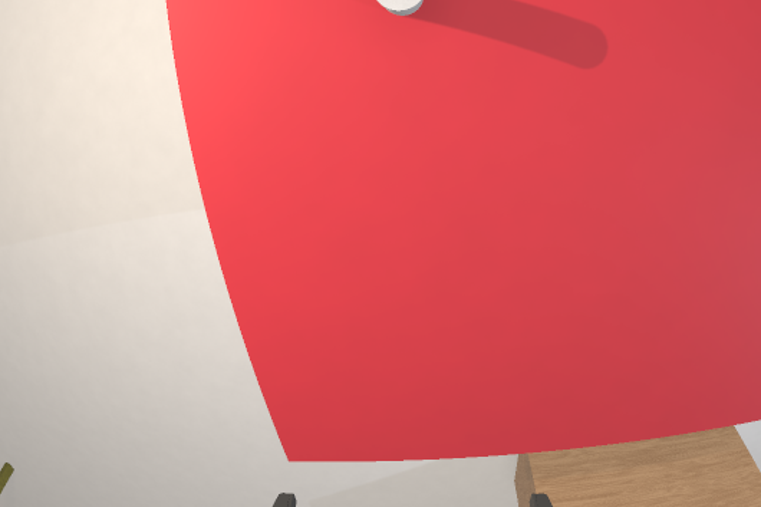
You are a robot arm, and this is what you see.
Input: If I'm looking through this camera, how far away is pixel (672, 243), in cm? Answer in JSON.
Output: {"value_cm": 40.6}
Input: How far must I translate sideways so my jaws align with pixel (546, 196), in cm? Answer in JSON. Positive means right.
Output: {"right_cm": 11.0}
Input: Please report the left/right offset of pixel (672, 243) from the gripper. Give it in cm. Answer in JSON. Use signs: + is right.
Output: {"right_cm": 24.8}
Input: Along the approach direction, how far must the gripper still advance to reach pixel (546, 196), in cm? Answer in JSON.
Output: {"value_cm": 30.2}
